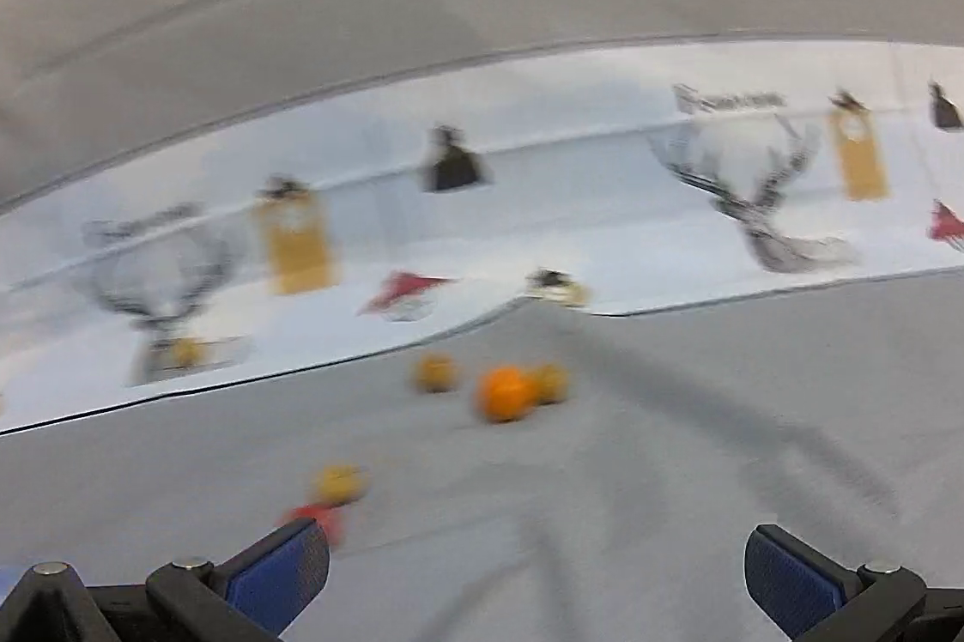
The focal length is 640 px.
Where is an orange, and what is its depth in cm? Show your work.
Position in the image: (507, 393)
Edges: (477, 393), (536, 393)
Size in pixels = 536 - 477 = 59 px
Actual size: about 3.9 cm
Depth = focal length * actual size / size in pixels = 640 * 3.9 / 59 = 42.3 cm
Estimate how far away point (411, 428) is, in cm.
43.5
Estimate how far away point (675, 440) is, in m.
0.398
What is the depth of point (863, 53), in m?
0.604
